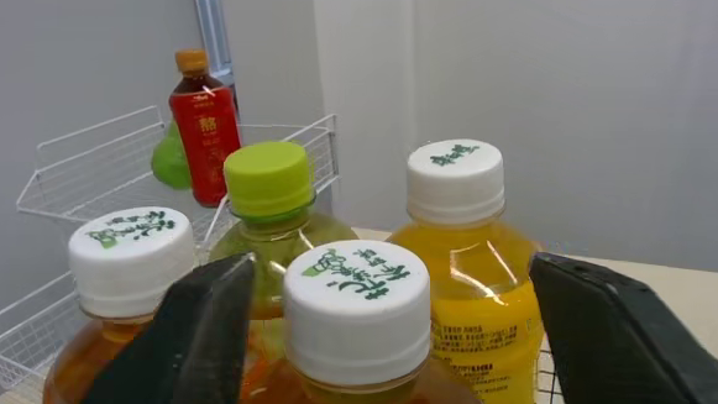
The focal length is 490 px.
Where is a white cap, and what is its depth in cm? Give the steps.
Pixel: (357, 294)
Opposite edges: (284, 312), (429, 312)
Size in the image = 429 - 284 = 145 px
True size: about 2.9 cm
Depth = focal length * true size / size in the image = 490 * 2.9 / 145 = 9.8 cm
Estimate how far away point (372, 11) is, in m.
0.838
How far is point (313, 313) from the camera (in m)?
0.093
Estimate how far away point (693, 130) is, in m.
0.799
